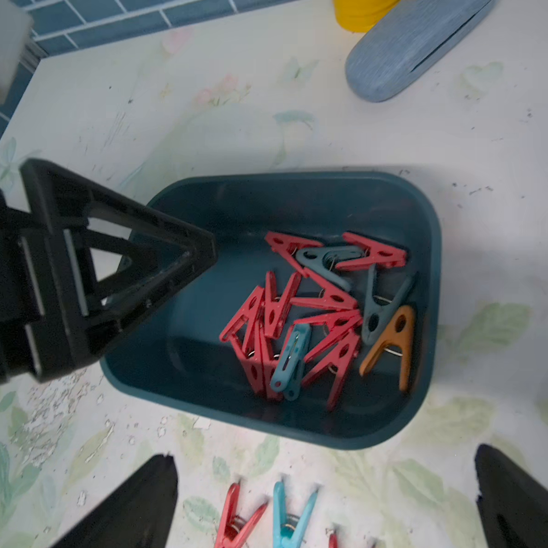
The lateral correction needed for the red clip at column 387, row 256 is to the right.
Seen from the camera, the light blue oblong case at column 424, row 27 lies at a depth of 28.2 cm.
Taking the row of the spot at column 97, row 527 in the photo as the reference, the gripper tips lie above it.
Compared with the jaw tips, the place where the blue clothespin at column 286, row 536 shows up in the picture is lower.
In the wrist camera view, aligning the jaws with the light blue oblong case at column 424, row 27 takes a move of 9.5 cm to the right and 15.8 cm up.
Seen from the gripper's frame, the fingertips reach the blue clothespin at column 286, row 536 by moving 2.2 cm to the left, 15.0 cm down and 5.6 cm forward.
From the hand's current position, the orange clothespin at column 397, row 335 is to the right.
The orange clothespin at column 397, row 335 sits 22.5 cm from the camera.
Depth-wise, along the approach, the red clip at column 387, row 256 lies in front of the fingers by 17.8 cm.
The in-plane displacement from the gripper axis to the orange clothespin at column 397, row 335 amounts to 5.7 cm to the right and 4.2 cm down.
